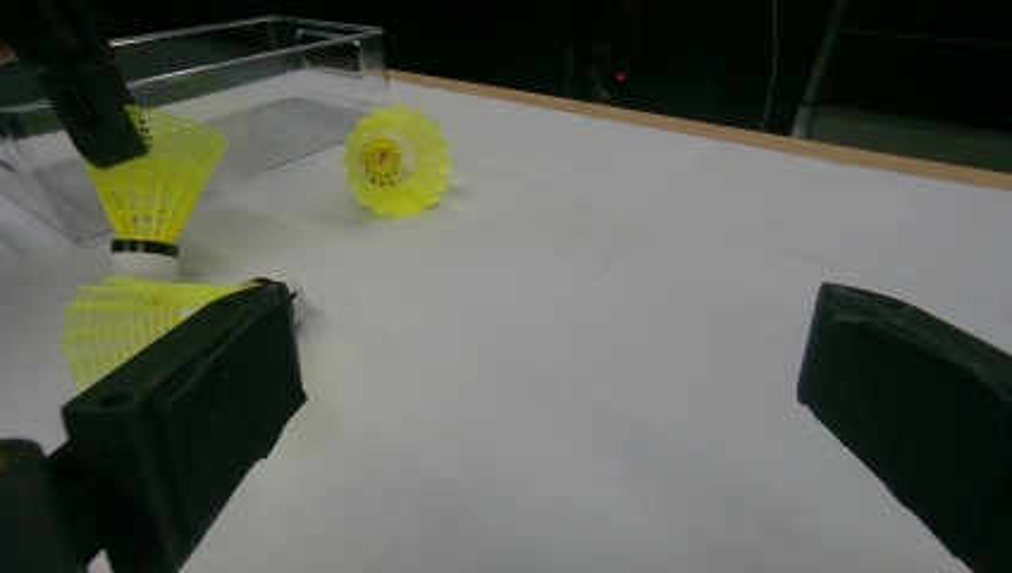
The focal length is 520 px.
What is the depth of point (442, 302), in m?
0.245
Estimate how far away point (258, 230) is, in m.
0.302
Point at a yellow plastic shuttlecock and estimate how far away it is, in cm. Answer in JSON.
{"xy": [399, 165], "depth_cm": 32.7}
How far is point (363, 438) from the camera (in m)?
0.181
